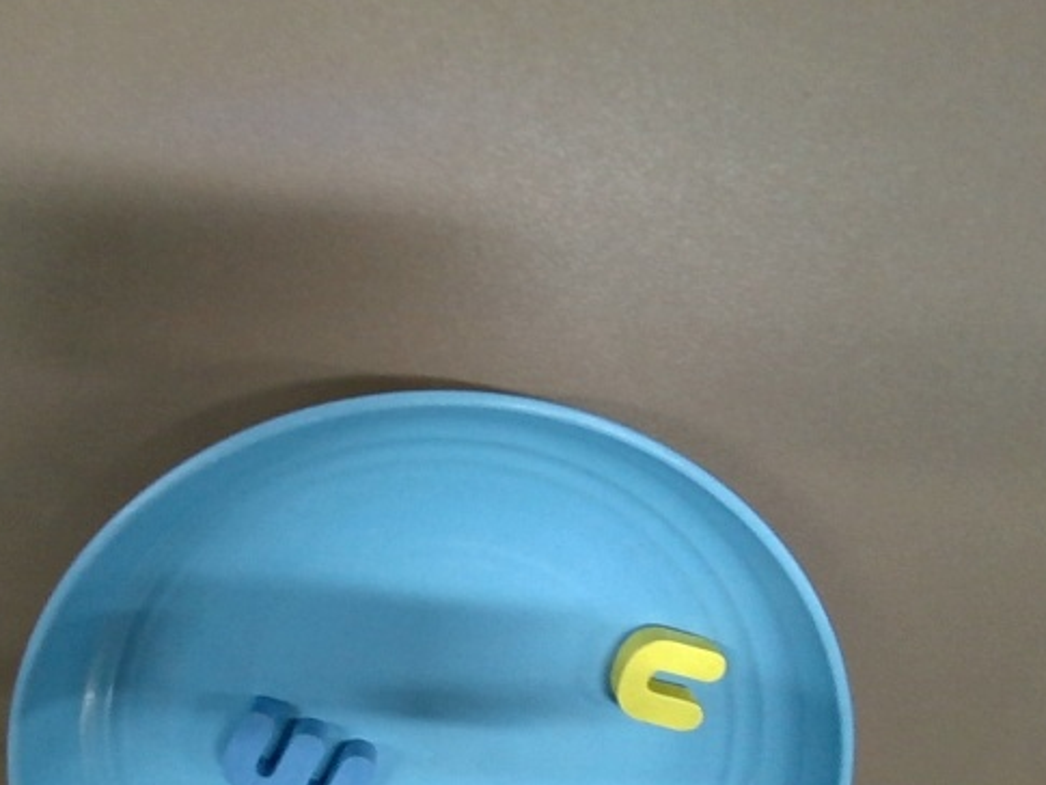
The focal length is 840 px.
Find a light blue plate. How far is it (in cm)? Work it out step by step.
Position in the image: (425, 570)
Endpoints: (14, 710), (850, 710)
Span in the image = 850 - 14 = 836 px
Real span ≈ 18.7 cm
Depth = focal length × real span / span in the image = 840 × 18.7 / 836 = 18.8 cm
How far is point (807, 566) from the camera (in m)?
0.20
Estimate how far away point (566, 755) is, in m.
0.21
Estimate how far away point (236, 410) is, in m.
0.19
